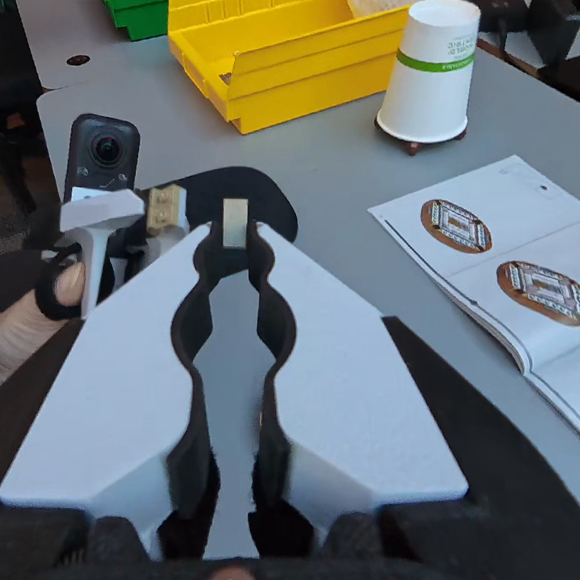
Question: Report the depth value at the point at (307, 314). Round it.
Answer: Around 10 centimetres.

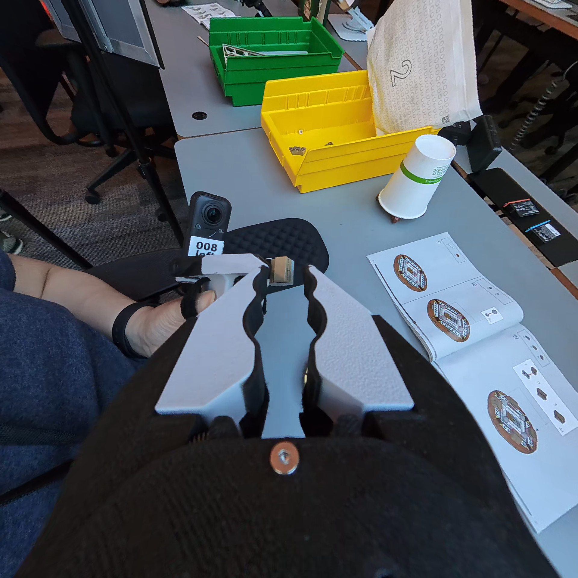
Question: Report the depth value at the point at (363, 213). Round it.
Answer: Around 47 centimetres.

